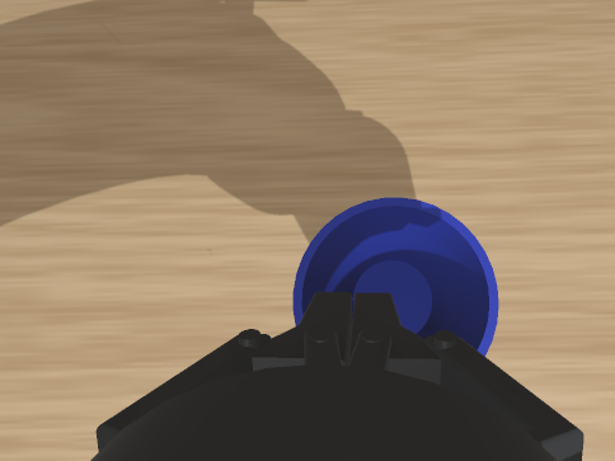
Projected onto the approach axis, the distance from the fingertips to the spot at pixel 167,333 comes to 0.117 m.
Centering the claw on the spot at pixel 167,333 means moving it 0.103 m to the left and 0.067 m down.
Looking down the gripper's axis, the fingertips are behind the cup by 0.126 m.
Measured against the claw, the cup lies right.
Moving straight along its axis, the tool tip reaches the level of the spot at pixel 362,250 after 0.089 m.
